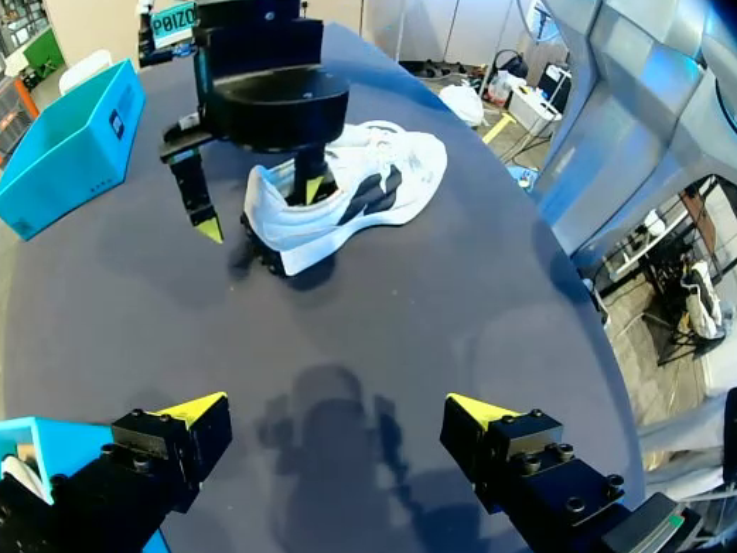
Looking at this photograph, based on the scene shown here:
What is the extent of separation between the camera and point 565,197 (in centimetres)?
61.9

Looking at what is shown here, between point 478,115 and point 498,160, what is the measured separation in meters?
1.584

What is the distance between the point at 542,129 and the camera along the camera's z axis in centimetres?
177.1

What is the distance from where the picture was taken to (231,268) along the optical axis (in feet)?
1.068

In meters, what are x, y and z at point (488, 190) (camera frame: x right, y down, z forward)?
(0.191, -0.135, 0.431)

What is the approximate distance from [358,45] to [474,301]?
77.8 cm

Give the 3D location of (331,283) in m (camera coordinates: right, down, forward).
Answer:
(-0.041, 0.008, 0.331)

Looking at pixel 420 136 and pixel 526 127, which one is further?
pixel 526 127

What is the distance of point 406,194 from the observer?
1.142 feet

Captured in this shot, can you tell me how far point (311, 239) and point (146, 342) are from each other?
0.230 m

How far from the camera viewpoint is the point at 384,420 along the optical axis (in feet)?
0.887

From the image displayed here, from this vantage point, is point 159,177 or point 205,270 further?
point 159,177

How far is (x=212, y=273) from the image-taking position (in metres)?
0.319

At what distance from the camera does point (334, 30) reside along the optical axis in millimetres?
743

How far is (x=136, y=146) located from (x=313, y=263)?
1.551ft

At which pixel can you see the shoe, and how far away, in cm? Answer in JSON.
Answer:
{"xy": [362, 181], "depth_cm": 29.0}

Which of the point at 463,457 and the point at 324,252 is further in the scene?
the point at 324,252

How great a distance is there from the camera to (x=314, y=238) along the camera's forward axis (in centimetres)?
30.3
